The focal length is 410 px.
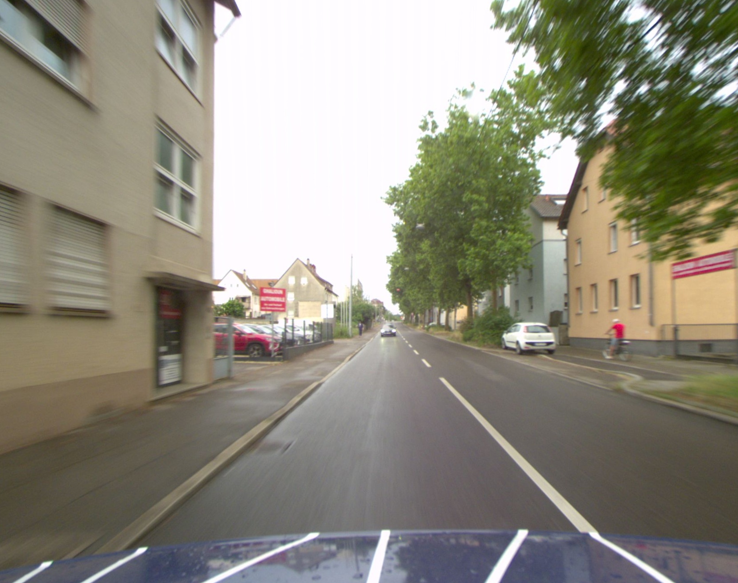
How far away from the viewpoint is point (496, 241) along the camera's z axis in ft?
74.9

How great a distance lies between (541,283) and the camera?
30851 mm

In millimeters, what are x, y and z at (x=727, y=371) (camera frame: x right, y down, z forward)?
(12091, 2704, 12887)

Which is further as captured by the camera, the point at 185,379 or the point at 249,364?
the point at 249,364

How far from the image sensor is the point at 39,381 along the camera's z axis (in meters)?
5.22

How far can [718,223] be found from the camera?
6.53m

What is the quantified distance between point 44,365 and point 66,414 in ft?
2.56

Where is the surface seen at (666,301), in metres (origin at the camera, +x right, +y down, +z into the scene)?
(12.93, 0.46, 16.99)

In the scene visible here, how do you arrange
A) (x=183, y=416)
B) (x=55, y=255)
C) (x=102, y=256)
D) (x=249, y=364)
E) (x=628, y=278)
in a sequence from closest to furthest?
(x=55, y=255) < (x=102, y=256) < (x=183, y=416) < (x=249, y=364) < (x=628, y=278)

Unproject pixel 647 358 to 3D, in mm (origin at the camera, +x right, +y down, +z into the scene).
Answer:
(12593, 3046, 17539)

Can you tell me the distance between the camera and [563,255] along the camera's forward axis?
99.2 feet

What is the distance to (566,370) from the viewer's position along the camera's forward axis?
43.5 ft

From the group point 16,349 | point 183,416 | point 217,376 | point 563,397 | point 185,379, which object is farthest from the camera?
point 217,376

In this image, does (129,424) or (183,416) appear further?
(183,416)

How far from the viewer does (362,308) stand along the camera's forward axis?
70.4 metres

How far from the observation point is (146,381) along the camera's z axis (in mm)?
7370

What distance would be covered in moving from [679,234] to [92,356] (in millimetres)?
10846

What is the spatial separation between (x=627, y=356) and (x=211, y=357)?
15247 millimetres

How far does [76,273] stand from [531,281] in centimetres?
3233

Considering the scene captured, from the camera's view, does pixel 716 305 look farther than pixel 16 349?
Yes

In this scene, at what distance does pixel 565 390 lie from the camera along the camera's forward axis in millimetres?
9266

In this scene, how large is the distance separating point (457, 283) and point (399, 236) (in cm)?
644

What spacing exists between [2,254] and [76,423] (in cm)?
241
